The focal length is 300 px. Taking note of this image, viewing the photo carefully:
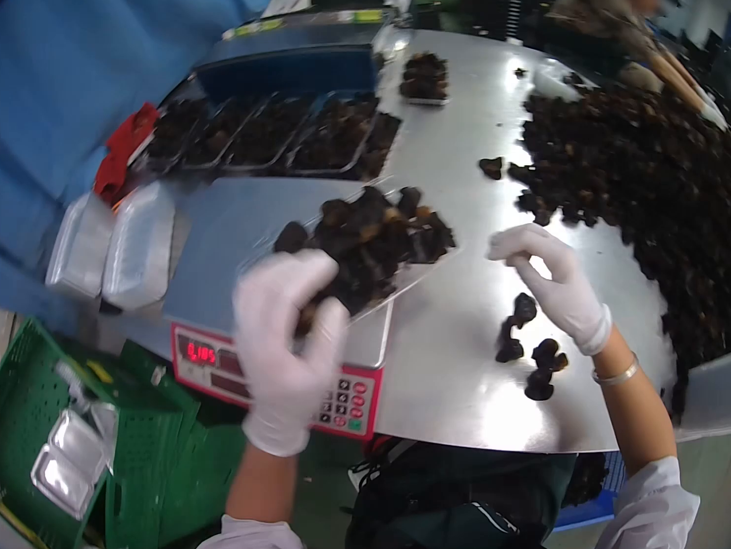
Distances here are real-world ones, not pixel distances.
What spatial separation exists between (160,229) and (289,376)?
0.470 metres

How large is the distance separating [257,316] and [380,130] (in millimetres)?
468

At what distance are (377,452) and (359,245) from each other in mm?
522

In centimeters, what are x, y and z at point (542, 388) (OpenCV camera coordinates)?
(24.1, 15.4, 33.9)

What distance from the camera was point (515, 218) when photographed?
0.443m

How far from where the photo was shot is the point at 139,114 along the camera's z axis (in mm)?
655

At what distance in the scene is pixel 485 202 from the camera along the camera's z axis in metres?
0.465

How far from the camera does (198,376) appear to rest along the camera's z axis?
358 mm

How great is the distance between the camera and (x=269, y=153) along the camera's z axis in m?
0.493

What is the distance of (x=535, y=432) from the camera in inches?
12.58

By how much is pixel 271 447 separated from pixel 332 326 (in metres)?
0.125

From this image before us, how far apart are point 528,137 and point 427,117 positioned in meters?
0.218

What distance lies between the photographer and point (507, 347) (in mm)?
369

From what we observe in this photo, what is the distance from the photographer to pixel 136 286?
0.427m

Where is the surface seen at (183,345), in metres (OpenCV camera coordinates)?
(-0.257, 0.099, 0.361)

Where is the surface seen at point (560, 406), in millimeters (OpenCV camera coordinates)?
(270, 181, 325)

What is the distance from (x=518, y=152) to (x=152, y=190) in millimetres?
725

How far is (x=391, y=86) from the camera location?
2.013 ft
